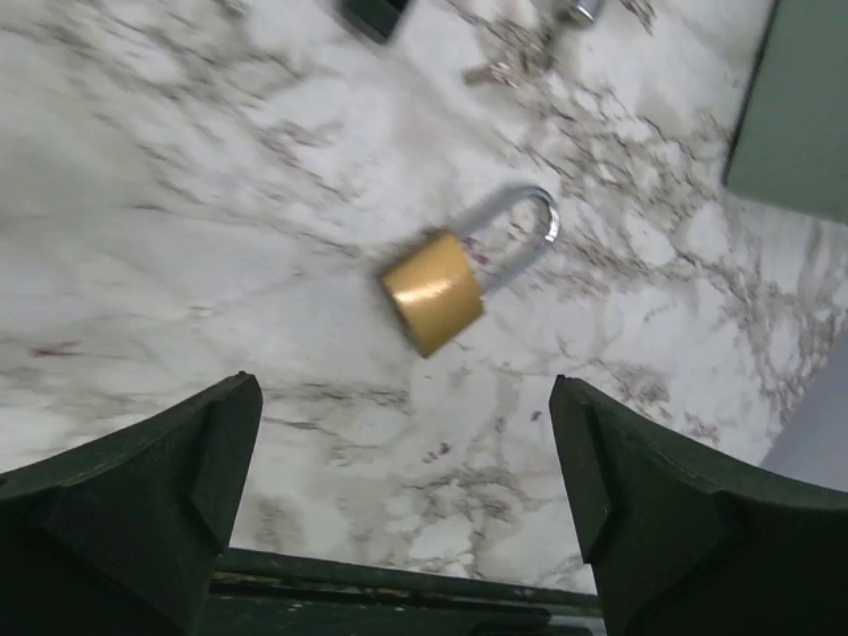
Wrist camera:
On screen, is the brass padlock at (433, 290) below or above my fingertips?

above

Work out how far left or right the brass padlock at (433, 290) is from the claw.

right 1.0 cm

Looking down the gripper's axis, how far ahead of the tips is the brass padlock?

approximately 10.5 cm

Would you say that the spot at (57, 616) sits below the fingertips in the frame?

yes

